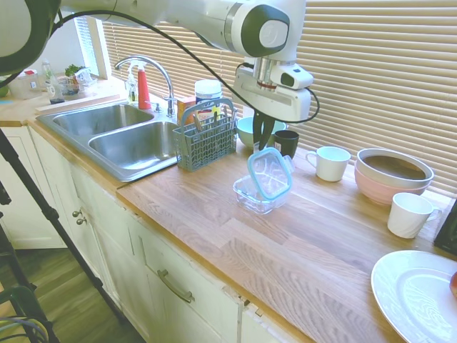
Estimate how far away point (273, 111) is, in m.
0.619
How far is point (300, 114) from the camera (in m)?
0.572
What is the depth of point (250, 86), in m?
0.642
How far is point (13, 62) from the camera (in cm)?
23.5
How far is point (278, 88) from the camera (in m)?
0.579
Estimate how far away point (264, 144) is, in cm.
69.2
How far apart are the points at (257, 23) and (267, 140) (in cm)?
29.1
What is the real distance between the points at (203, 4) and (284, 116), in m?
0.269
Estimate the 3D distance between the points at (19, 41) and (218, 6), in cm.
36.7
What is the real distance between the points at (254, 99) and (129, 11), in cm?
36.3
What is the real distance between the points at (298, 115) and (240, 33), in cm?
20.1
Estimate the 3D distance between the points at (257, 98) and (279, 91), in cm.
6.5
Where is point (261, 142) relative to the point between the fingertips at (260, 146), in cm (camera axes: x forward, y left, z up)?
-2.0, 0.1, 0.7
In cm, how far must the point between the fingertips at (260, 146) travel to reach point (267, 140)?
2.4
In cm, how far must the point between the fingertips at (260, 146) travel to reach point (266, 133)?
4.7
